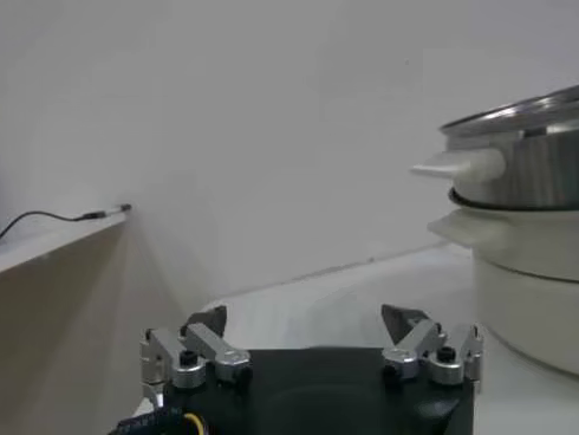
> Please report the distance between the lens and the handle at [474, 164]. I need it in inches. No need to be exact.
12 inches.
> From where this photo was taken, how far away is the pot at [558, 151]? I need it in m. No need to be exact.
0.27 metres.
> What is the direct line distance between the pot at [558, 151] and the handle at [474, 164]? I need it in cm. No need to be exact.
6 centimetres.
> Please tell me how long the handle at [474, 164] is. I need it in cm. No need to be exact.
8 centimetres.
